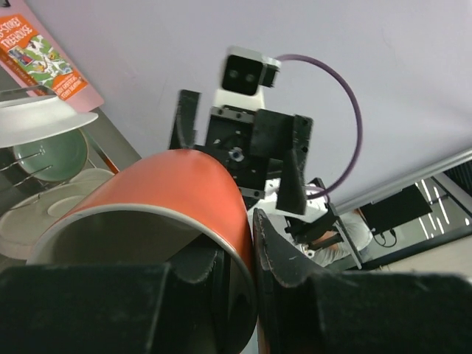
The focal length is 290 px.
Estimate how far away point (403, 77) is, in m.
0.74
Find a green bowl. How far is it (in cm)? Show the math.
Location: (63, 151)
Opposite edges: (22, 168), (88, 150)
Size in pixels = √((88 - 22)² + (168 - 150)²) = 68 px
Real size ≈ 11.5 cm
Distance from the camera = focal length · real size / size in pixels = 290 · 11.5 / 68 = 49.0 cm
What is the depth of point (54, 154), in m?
0.51
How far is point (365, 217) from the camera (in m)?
1.05
